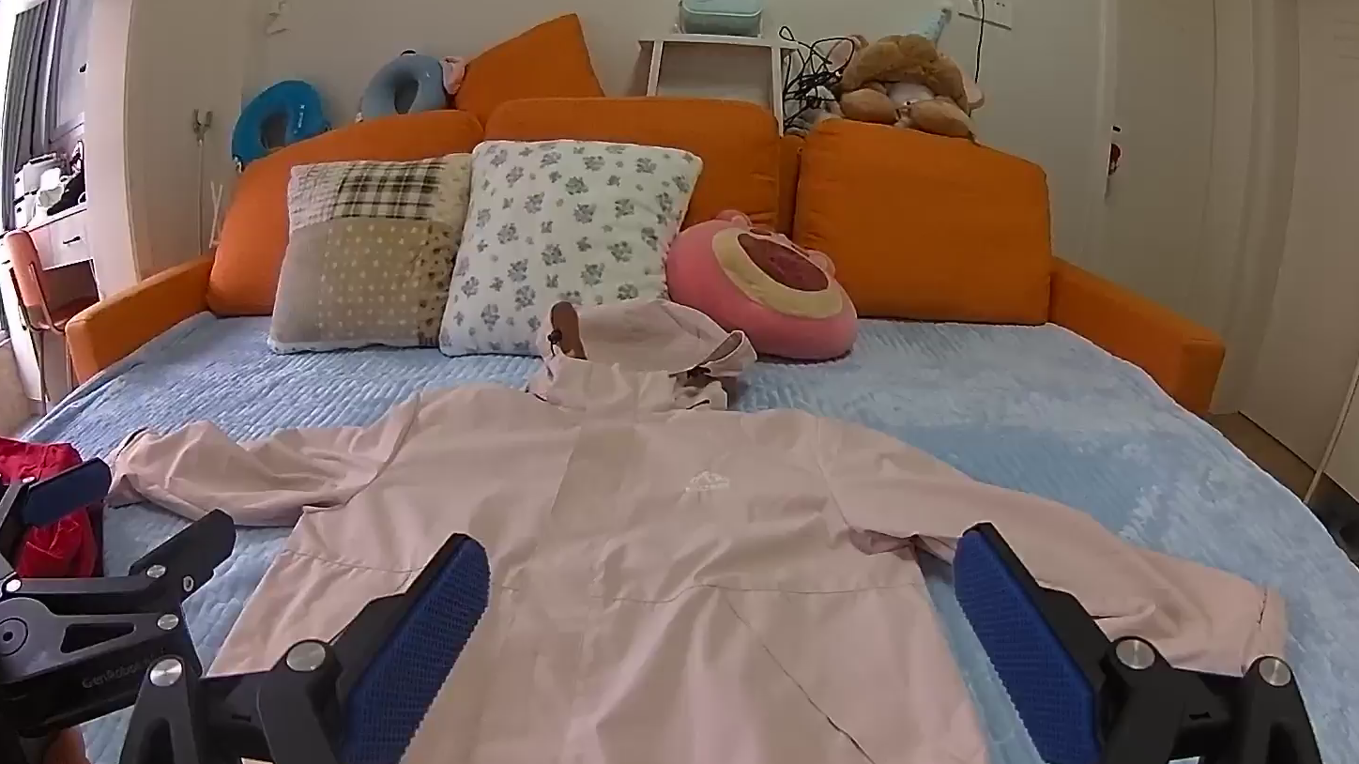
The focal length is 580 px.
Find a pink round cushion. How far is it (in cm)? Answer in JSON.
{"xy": [731, 267], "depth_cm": 90.2}
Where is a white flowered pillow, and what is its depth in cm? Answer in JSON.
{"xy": [574, 221], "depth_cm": 87.0}
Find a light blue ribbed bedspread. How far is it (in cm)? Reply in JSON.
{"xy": [1023, 407], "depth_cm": 79.3}
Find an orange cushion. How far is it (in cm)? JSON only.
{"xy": [929, 225], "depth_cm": 111.0}
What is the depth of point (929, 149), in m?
1.121
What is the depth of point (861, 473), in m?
0.540
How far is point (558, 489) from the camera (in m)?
0.519
